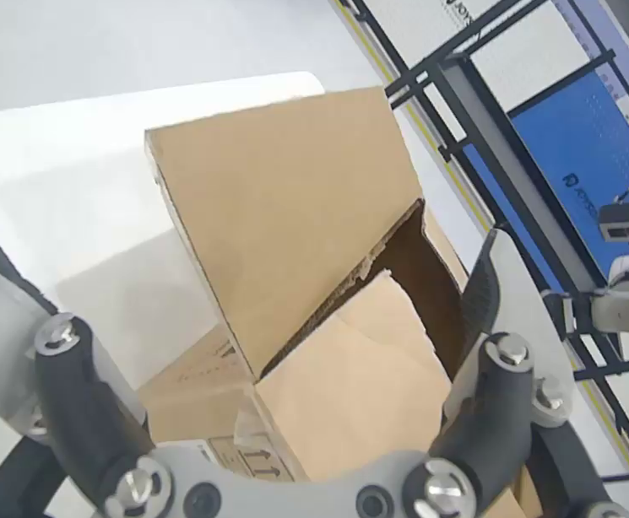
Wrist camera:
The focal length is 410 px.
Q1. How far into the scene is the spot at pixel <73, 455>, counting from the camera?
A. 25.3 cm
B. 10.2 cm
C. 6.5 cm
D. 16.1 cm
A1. C.

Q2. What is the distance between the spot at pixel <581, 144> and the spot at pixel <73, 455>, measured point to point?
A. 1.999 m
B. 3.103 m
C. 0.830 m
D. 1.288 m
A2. B.

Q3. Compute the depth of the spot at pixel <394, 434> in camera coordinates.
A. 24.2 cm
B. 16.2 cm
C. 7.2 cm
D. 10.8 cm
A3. A.

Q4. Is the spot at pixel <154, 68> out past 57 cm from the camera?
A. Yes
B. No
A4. A.

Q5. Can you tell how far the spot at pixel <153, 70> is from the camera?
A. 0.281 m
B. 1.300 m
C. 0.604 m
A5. B.

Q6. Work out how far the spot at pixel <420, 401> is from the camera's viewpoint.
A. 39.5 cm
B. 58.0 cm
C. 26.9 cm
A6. C.

